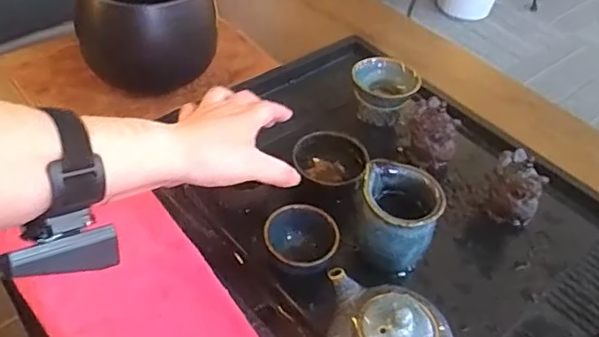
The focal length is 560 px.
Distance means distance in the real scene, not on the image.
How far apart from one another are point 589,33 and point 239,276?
172.2cm

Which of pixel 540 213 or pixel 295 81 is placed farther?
pixel 295 81

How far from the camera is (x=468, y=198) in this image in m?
0.579

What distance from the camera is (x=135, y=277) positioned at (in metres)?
0.456

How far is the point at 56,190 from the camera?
0.342 m

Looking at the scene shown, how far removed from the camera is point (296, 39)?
80.7 cm

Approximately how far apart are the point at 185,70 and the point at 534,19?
1.570 m

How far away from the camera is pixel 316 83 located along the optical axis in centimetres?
69.4

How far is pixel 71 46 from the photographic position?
655mm

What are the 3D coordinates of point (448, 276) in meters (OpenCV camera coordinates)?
(0.135, 0.098, 0.512)

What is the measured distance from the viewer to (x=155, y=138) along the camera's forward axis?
15.68 inches

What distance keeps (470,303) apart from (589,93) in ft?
4.416

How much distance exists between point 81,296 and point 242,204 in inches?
6.38

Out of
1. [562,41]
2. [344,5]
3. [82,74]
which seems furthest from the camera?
[562,41]

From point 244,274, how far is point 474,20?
1608 millimetres

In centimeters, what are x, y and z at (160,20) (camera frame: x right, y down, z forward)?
(-13.8, -14.7, 56.0)

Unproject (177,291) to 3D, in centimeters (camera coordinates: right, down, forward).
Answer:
(-9.8, 9.9, 45.2)

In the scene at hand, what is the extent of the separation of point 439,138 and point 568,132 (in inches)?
7.67

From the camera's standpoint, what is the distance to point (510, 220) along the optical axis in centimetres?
55.4

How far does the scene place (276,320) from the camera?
48.8 centimetres

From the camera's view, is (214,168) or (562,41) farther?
(562,41)

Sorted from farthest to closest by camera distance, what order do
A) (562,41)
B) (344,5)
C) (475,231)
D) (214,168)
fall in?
(562,41)
(344,5)
(475,231)
(214,168)

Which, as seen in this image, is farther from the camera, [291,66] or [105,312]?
[291,66]
